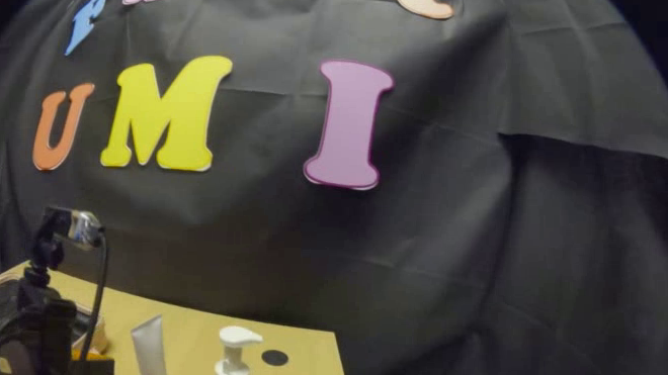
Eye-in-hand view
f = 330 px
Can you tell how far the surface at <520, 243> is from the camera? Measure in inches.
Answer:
about 29.6 inches
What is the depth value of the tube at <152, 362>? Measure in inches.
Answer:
about 12.1 inches
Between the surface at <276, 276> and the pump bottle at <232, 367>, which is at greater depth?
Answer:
the surface at <276, 276>
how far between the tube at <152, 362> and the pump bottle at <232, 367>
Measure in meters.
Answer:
about 0.118 meters
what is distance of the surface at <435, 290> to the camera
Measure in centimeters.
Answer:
about 77.4 centimeters
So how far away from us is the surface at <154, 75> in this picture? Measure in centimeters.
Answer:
about 70.2 centimeters
